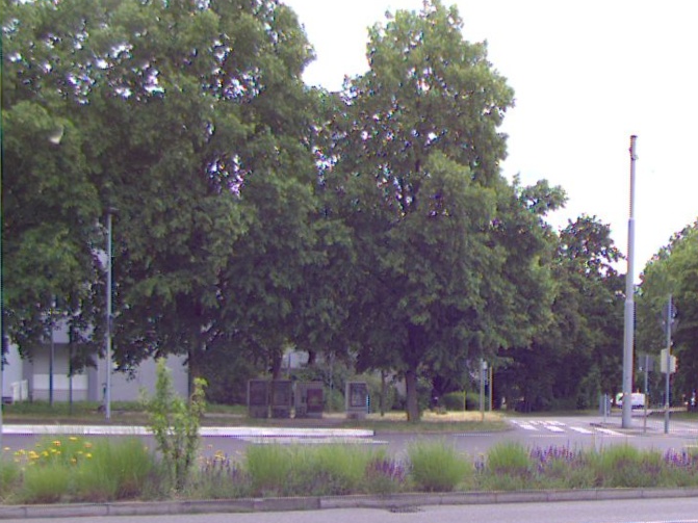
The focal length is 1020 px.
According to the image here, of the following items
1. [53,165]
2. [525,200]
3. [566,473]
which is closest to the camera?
[566,473]

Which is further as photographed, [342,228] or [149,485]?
[342,228]

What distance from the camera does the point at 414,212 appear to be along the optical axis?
108 ft

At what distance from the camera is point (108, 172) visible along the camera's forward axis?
32.8 m

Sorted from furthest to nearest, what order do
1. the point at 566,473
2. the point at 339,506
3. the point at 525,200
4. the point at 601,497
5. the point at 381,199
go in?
1. the point at 381,199
2. the point at 525,200
3. the point at 566,473
4. the point at 601,497
5. the point at 339,506

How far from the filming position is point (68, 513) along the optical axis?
12.6 m

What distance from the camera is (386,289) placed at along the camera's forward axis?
3506 cm

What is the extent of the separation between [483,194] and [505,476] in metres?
16.9

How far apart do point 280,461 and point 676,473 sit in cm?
757

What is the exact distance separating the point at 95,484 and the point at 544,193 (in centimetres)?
2536

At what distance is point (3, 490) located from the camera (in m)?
13.2

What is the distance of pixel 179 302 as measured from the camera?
34.3 meters

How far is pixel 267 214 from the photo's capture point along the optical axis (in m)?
34.1

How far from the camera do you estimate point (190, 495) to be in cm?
1375

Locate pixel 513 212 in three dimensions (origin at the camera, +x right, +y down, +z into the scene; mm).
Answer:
(5679, -1593, 35329)

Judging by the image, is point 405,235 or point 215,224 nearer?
point 215,224

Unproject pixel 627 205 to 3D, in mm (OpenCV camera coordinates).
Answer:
(11458, -2198, 42040)

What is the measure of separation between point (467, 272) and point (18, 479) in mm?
21923

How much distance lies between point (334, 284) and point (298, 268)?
365cm

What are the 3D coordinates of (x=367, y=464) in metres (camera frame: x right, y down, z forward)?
(0.29, 2.95, 15.31)

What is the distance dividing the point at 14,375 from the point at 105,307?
66.7 feet

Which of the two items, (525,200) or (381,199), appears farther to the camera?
(381,199)

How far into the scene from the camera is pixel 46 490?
1328 centimetres
